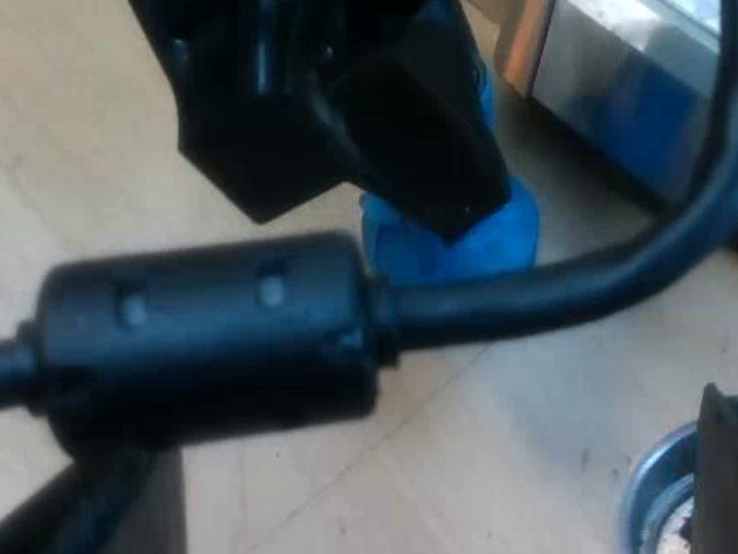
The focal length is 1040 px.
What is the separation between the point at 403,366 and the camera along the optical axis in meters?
0.29

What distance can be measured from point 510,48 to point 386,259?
84 millimetres

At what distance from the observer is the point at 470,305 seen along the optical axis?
0.14m

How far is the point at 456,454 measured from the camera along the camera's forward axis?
271mm

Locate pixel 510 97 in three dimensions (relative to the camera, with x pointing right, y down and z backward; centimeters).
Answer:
(4.7, -5.9, -34.0)

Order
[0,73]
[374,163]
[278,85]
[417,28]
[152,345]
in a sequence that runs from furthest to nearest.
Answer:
1. [0,73]
2. [374,163]
3. [417,28]
4. [278,85]
5. [152,345]

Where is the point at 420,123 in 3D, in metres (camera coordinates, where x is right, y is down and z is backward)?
(0.010, -0.030, -0.199)

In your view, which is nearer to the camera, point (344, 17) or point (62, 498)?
point (62, 498)

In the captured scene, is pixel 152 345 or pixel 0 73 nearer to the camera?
pixel 152 345

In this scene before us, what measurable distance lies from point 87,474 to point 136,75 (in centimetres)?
28.4

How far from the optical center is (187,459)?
0.28 m

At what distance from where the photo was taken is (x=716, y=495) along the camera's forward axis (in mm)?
112

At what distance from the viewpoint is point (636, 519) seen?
0.762 feet

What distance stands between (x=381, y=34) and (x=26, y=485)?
0.17 m

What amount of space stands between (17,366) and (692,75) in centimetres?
19.5

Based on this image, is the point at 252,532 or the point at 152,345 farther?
the point at 252,532

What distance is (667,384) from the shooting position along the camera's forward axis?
27.6 cm

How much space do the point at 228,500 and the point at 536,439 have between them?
0.267 ft

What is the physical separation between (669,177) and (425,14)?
0.405ft

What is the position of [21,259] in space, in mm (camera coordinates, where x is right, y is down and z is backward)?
(-105, -5, -324)

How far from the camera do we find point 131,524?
0.10 m

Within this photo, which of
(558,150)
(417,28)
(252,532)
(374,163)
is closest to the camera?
(417,28)

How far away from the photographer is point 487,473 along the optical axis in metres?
0.27
